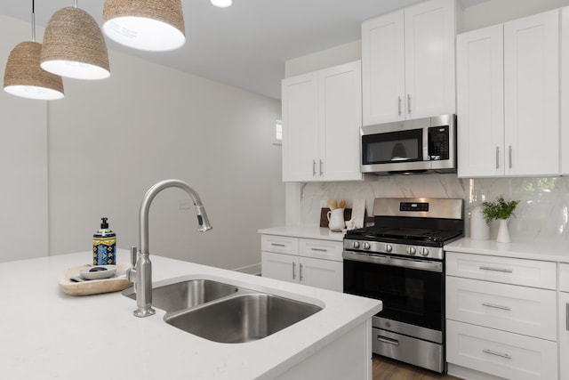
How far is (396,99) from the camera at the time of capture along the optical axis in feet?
9.25

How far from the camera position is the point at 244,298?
1417mm

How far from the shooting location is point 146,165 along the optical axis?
3957mm

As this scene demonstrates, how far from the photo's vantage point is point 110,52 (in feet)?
11.8

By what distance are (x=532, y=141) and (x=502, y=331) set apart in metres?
1.20

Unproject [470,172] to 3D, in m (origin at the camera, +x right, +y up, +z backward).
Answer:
(1.31, 0.12, -2.49)

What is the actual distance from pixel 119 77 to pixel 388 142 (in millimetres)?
2806

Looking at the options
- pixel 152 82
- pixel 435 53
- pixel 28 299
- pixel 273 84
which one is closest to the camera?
pixel 28 299

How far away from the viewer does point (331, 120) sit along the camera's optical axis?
3232mm

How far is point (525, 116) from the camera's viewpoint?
2293mm

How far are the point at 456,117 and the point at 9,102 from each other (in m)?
3.54

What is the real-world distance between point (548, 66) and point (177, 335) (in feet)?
8.46

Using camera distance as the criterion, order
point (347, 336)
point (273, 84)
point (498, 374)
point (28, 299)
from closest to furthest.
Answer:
point (347, 336) < point (28, 299) < point (498, 374) < point (273, 84)

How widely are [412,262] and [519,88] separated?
134cm

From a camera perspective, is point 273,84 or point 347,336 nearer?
point 347,336

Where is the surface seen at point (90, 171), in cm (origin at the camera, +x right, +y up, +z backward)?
(-190, 18, -347)

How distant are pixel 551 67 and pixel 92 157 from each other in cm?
380

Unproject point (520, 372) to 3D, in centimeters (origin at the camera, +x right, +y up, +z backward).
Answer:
(142, -109, -213)

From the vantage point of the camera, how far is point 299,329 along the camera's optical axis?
101 cm

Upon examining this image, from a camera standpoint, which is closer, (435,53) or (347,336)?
(347,336)

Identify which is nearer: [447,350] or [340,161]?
[447,350]

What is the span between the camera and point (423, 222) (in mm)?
2908

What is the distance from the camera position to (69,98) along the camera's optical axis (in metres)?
3.32
